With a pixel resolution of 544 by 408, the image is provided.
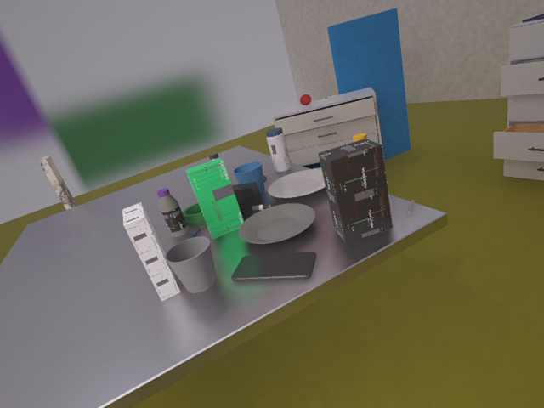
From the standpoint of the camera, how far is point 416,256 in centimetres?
158.1

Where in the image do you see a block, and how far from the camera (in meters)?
(246,195), 0.924 meters

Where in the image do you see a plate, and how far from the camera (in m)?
(276, 223), 0.798 m

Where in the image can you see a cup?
[195,268]

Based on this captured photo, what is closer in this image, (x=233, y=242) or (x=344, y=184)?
(x=344, y=184)

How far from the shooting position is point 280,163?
1.128 m

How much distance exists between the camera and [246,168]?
3.449 ft

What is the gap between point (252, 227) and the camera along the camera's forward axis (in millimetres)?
801

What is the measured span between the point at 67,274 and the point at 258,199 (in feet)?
1.763

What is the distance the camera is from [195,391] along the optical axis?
122.4 centimetres

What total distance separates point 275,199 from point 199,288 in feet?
1.286

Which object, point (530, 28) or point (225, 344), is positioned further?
point (530, 28)

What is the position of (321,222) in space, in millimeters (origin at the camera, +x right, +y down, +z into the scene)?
(114, 42, 756)

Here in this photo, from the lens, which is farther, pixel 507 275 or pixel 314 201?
pixel 507 275

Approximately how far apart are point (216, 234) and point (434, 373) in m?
0.834

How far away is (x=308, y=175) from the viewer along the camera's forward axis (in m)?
1.021

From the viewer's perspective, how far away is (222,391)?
3.916 feet

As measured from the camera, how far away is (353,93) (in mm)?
2317

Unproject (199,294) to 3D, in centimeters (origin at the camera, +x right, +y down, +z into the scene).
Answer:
(-13.8, 17.2, 62.8)

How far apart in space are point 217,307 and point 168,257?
5.51 inches
